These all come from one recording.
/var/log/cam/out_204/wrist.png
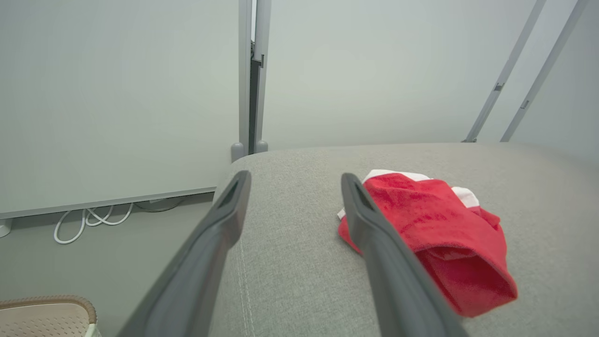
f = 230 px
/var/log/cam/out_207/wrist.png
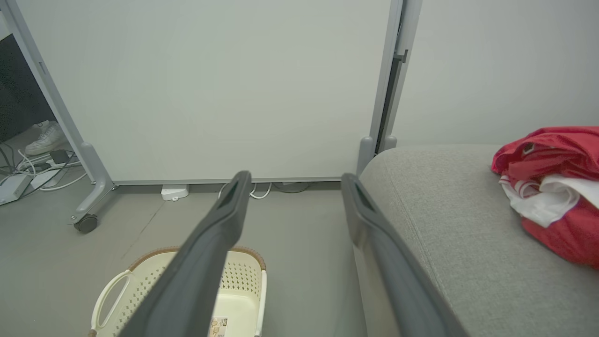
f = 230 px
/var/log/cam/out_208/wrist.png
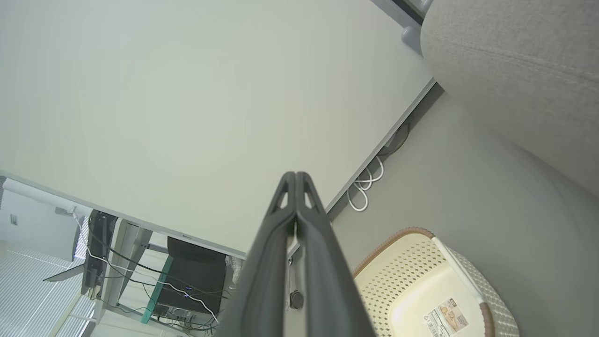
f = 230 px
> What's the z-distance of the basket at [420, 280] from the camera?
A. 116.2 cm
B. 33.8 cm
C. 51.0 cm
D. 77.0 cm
C
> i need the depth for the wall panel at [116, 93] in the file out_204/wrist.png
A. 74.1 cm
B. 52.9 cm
B
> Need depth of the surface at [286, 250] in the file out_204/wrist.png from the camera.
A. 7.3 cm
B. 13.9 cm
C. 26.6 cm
C
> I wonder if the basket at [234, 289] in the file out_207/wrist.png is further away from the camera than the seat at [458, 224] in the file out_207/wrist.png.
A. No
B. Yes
B
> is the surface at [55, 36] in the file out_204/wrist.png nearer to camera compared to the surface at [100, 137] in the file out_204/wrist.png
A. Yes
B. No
A
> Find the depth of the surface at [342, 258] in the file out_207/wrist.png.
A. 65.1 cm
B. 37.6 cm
A
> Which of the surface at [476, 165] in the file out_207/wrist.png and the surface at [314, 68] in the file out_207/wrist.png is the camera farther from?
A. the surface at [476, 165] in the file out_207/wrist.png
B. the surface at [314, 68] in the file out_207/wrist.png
B
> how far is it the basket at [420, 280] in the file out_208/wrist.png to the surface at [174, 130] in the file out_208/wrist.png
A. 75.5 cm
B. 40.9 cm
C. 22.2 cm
A
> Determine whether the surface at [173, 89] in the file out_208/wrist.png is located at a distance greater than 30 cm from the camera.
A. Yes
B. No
A
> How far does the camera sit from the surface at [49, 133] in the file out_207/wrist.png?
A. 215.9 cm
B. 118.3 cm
B
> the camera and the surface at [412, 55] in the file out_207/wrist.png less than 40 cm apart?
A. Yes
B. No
B
